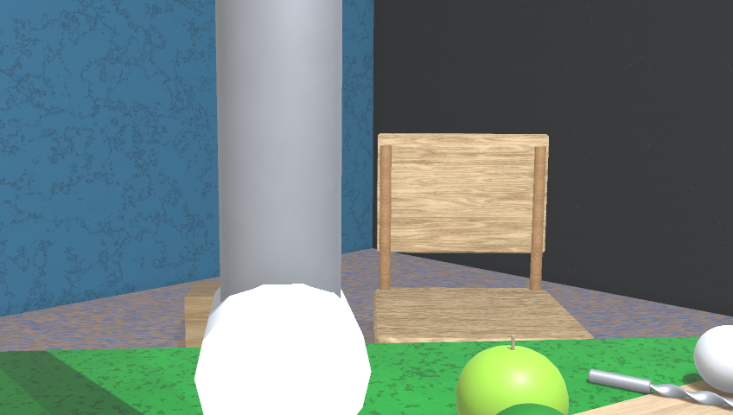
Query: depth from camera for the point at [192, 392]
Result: 59.2cm.
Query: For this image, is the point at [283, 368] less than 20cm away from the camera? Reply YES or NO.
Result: NO.
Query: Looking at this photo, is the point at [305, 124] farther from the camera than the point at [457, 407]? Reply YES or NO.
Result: NO.
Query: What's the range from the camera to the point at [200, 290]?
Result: 254.5cm.
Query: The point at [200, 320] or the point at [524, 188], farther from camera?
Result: The point at [200, 320].
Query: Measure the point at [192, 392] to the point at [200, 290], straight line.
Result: 201.2cm.
